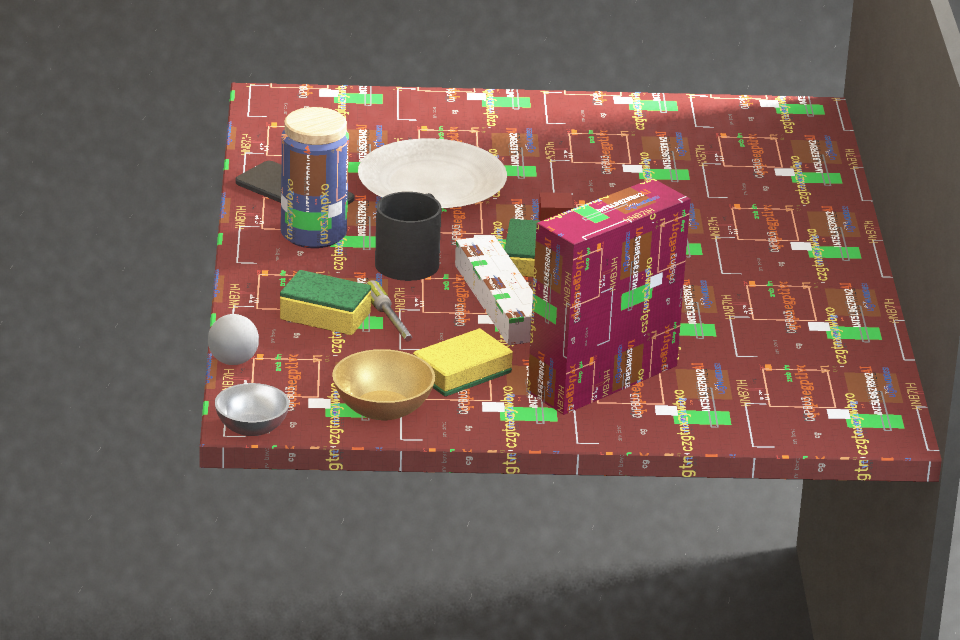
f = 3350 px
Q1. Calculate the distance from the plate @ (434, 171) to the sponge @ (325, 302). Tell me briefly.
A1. 0.41 metres or so.

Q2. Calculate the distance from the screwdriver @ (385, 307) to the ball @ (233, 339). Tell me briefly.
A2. 0.21 metres or so.

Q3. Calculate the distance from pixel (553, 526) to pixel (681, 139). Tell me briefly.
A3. 0.75 metres or so.

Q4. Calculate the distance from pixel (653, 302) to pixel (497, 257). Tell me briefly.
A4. 0.27 metres or so.

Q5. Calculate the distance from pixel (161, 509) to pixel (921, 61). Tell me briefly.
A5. 1.47 metres or so.

